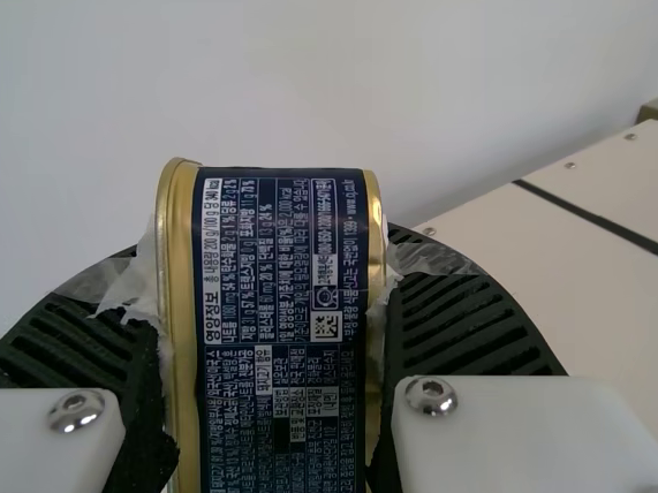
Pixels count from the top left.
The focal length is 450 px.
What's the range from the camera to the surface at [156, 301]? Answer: 9.9 cm.
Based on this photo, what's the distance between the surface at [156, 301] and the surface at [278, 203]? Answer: 3.5 cm.
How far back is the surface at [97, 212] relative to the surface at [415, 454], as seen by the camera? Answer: 34.1 cm.
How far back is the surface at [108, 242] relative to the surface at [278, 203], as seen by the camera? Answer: 31.9 cm.
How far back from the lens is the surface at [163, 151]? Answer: 40.9 cm.
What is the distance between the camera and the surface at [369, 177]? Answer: 10.7 cm.
